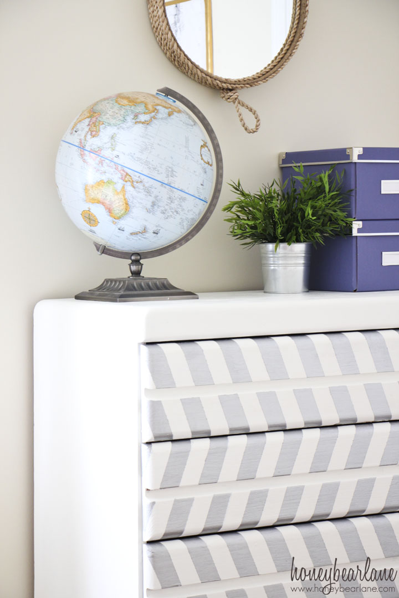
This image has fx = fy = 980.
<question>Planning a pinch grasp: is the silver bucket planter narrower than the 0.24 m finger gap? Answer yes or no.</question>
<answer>Yes</answer>
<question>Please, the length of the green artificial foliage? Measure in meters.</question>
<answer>About 0.25 m</answer>
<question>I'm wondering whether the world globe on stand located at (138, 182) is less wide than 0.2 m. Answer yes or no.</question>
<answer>No</answer>
